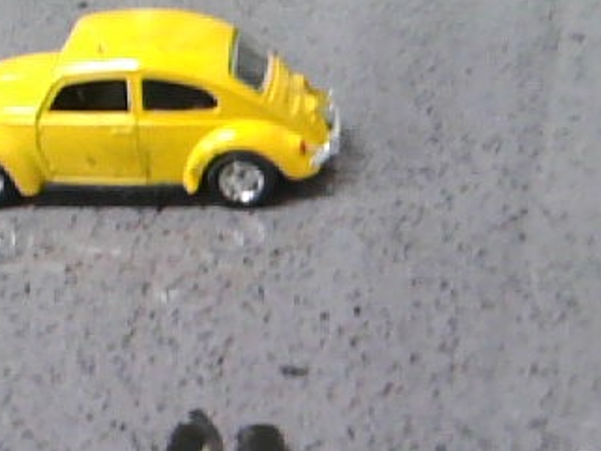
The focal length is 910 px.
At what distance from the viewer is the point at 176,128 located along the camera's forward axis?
0.746 ft

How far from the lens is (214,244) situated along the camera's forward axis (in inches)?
8.96

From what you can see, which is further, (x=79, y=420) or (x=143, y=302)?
(x=143, y=302)

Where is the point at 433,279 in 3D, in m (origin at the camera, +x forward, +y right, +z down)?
(0.215, 0.030, 0.013)

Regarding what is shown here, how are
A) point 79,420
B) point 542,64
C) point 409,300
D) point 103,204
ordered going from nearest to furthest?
point 79,420, point 409,300, point 103,204, point 542,64

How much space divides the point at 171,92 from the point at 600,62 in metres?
0.148

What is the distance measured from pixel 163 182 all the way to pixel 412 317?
0.075 m

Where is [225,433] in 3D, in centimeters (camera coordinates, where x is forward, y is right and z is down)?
(17.6, -1.4, 4.0)

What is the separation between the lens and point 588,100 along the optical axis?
0.926 ft

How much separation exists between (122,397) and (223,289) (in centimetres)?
4.0

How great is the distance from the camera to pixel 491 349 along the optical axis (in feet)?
0.642

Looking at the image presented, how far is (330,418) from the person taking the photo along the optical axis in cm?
18.0

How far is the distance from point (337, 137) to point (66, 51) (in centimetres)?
7.5

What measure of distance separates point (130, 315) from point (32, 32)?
16.9 centimetres

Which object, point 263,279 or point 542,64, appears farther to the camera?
point 542,64

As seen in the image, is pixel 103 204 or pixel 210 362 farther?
pixel 103 204

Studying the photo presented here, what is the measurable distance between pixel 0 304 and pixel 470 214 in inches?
4.63

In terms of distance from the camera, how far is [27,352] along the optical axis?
19.5cm

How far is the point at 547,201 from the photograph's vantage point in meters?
0.240

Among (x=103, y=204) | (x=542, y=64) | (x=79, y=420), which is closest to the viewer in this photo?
(x=79, y=420)

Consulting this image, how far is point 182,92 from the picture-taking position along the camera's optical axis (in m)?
0.225

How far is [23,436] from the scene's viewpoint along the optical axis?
0.176 m

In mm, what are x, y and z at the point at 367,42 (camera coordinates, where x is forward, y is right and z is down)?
(319, 23, -63)
